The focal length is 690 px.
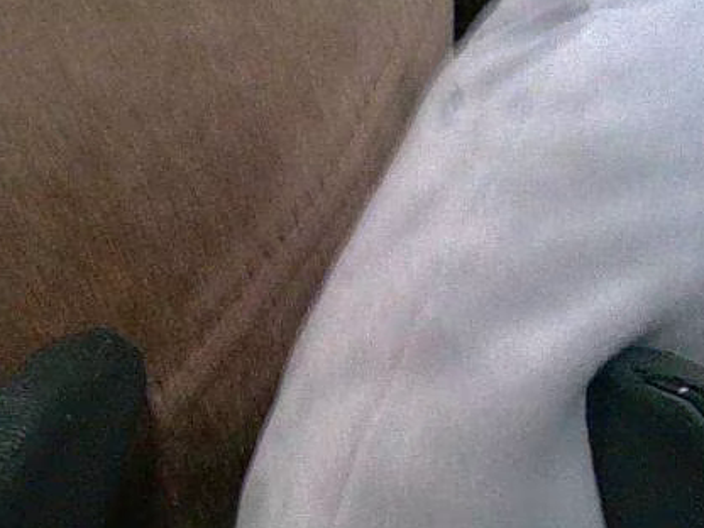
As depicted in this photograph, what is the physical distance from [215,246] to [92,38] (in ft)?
0.13

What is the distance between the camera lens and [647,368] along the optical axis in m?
0.09

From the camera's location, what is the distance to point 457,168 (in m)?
0.11

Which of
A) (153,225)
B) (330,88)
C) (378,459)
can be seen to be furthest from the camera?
(330,88)

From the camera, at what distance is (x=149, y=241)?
11.2cm

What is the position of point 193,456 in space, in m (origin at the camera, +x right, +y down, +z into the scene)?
(-0.025, 0.030, 0.105)

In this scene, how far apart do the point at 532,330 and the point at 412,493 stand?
2.7cm

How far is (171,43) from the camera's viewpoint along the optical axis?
0.406ft

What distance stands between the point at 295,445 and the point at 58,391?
0.04 m

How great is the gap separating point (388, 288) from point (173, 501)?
46 mm

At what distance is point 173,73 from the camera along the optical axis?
0.12m

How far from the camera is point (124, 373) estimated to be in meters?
0.09

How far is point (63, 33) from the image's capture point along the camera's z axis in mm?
114

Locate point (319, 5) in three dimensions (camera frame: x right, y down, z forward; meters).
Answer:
(-0.007, -0.052, 0.145)

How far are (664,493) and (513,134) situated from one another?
0.06 m

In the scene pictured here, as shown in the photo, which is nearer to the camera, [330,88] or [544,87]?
[544,87]

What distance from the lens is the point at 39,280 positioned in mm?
101

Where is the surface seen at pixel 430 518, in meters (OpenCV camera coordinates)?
(0.010, 0.031, 0.084)

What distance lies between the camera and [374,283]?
10.5 cm

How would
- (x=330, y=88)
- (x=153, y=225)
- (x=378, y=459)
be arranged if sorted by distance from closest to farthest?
(x=378, y=459), (x=153, y=225), (x=330, y=88)

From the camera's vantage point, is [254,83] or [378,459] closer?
[378,459]

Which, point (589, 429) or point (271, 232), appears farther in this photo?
point (271, 232)

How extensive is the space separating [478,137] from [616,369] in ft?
0.14
